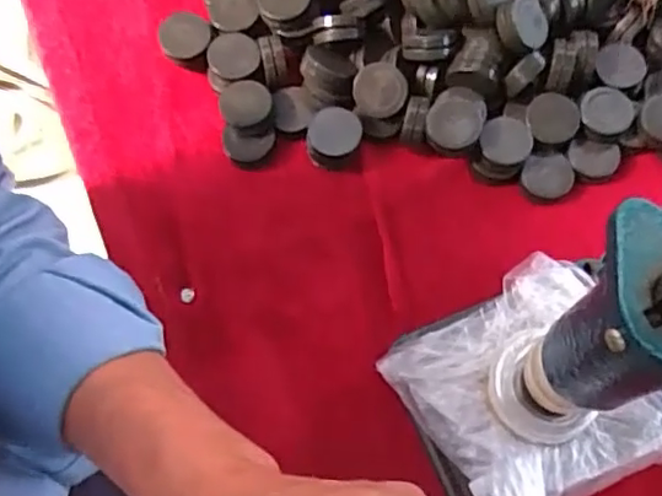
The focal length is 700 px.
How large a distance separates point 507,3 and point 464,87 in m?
0.054

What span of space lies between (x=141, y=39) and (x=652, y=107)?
1.113 ft

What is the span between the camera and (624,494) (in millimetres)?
369

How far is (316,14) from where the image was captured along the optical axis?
1.508 feet

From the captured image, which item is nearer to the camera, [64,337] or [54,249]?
[64,337]

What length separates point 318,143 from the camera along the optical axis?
0.451m

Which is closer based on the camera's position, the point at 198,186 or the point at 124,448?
the point at 124,448

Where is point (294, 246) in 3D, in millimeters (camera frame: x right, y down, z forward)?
(-22, -1, 426)

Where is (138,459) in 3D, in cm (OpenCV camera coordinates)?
(-7.2, 8.0, 26.2)

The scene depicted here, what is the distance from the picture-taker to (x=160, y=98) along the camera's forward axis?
473 millimetres

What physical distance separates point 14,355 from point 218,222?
14.9 centimetres

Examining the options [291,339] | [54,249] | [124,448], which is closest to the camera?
[124,448]

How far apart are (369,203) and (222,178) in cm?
9.3

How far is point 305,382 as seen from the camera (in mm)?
418

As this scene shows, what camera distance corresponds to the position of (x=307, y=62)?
1.441ft

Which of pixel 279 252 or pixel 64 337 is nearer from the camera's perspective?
pixel 64 337

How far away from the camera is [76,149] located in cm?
46.7

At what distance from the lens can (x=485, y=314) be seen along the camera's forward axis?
38.7 centimetres

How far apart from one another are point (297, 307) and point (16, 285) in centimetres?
15.5

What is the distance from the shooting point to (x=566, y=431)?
346 mm

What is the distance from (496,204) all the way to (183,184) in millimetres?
198

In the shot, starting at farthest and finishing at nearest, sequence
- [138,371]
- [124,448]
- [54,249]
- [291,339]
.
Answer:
[291,339]
[54,249]
[138,371]
[124,448]

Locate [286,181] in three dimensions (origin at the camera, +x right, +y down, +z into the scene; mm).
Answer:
(-27, -41, 443)
